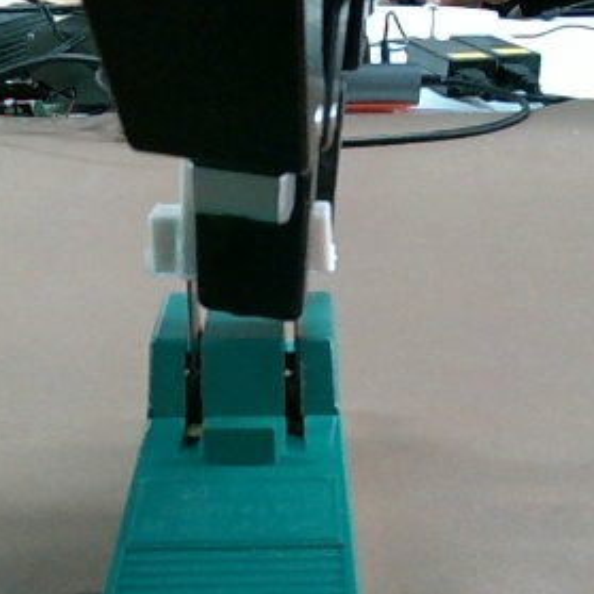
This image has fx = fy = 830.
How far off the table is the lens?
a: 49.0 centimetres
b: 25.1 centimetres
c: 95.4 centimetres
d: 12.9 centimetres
d
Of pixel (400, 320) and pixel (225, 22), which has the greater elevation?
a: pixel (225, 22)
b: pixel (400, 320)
a
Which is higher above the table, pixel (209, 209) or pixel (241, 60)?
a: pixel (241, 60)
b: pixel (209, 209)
a
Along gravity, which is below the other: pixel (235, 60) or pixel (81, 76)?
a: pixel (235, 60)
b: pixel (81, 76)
b
